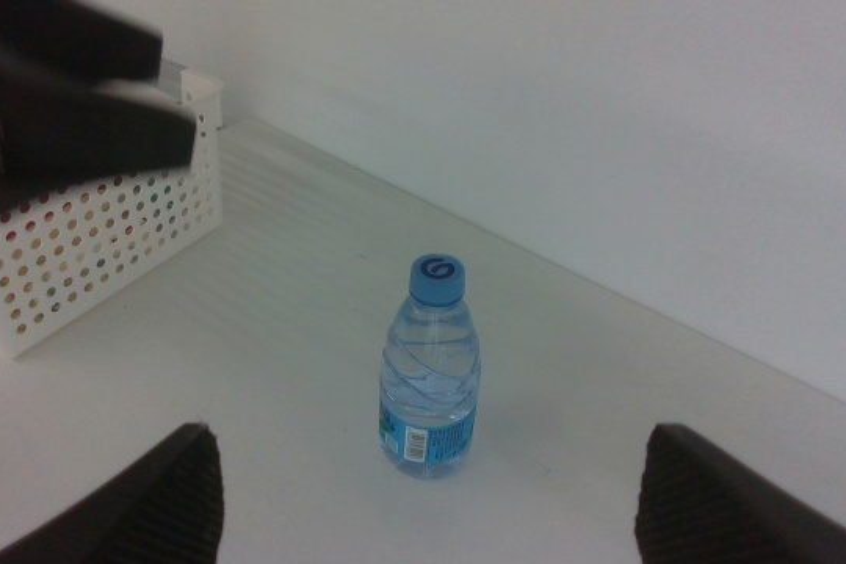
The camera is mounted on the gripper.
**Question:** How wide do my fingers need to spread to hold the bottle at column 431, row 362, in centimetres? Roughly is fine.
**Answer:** Side to side, the width of the bottle at column 431, row 362 is about 6 cm.

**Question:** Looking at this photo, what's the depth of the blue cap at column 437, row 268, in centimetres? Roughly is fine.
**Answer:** The camera is separated from the blue cap at column 437, row 268 by 40 cm.

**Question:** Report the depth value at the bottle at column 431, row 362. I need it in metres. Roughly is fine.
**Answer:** From where the picture was taken, the bottle at column 431, row 362 is about 0.42 m away.

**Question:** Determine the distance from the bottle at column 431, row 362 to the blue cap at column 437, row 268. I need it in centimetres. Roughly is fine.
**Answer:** Measured in 3D, the distance from the bottle at column 431, row 362 to the blue cap at column 437, row 268 is 6 cm.

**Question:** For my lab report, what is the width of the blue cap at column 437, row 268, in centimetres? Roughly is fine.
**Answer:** The blue cap at column 437, row 268 is roughly 3 cm across.

